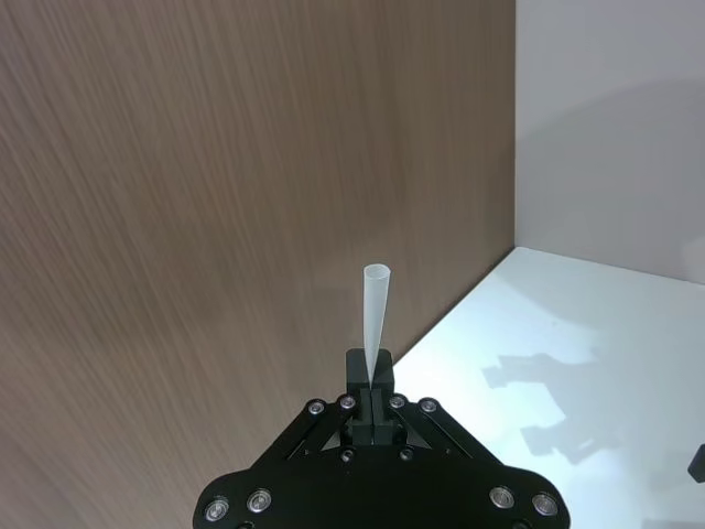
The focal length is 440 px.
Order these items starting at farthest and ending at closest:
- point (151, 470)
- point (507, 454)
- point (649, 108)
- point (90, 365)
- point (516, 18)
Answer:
point (516, 18)
point (649, 108)
point (507, 454)
point (151, 470)
point (90, 365)

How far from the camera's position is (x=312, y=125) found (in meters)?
0.384

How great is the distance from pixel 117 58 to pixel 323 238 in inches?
8.78

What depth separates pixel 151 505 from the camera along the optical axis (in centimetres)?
35.0

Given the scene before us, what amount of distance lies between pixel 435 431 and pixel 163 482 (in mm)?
300

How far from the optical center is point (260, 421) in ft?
1.375

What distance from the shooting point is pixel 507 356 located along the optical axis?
1.791ft

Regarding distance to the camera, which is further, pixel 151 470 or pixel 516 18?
pixel 516 18

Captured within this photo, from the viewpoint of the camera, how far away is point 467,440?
0.481 ft

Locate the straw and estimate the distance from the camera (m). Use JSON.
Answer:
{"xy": [376, 314], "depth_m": 0.156}

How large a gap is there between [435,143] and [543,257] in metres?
0.332

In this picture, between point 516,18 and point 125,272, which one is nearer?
point 125,272

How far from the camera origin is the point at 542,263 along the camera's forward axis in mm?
719

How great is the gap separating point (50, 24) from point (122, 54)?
0.037m

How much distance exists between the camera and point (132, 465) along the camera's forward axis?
0.329 metres

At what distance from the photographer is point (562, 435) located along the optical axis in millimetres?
435

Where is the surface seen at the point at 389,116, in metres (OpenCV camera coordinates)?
(0.040, -0.159, 0.456)

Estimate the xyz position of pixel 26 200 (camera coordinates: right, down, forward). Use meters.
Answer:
(-0.185, -0.038, 0.244)
